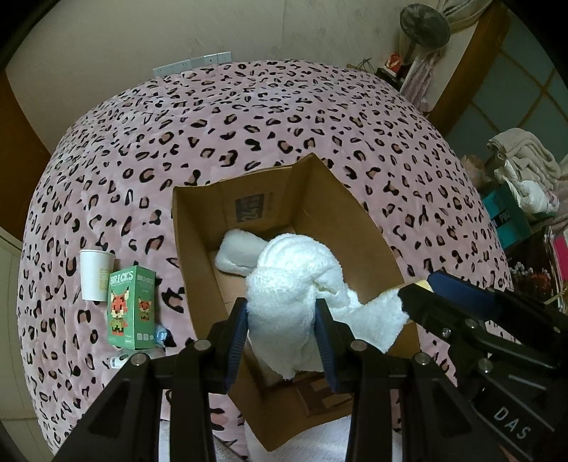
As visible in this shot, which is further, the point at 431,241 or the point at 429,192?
the point at 429,192

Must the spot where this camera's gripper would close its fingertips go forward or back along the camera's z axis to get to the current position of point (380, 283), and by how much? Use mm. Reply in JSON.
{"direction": "forward", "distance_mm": 61}

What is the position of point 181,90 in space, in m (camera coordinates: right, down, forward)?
(-0.309, -0.483, 0.507)

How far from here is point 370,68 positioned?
3.720 feet

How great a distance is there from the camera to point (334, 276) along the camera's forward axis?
12.2cm

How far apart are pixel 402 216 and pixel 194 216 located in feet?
1.238

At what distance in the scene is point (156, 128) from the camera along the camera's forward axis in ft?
1.335

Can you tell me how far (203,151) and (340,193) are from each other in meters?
0.309

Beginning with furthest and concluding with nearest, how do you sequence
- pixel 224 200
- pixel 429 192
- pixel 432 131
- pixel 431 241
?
pixel 432 131, pixel 429 192, pixel 431 241, pixel 224 200

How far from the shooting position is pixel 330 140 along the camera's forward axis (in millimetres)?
436

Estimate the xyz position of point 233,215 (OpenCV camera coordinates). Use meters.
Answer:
(-0.052, -0.032, 0.239)

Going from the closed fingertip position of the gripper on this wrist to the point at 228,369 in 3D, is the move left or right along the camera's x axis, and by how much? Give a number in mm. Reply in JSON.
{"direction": "left", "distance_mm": 19}

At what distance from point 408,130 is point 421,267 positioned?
1.421ft

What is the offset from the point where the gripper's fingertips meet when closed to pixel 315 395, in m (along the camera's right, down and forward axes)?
(0.033, 0.104, 0.036)

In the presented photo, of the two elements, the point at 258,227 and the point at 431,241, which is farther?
the point at 431,241

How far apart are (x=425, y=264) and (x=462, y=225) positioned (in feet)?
0.660

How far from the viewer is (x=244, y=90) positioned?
0.525 meters

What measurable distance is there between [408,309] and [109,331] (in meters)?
0.352

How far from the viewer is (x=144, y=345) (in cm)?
22.3

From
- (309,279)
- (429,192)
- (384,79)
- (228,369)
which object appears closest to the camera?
(228,369)

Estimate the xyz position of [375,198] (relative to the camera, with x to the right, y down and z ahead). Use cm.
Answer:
(18.7, -9.1, 39.3)

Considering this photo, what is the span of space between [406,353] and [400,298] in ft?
0.312

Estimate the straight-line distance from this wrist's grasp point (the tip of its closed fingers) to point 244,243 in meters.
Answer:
0.155

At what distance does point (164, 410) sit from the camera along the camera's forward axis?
0.227 metres

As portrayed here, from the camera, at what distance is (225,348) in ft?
0.257

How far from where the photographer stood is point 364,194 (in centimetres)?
39.3
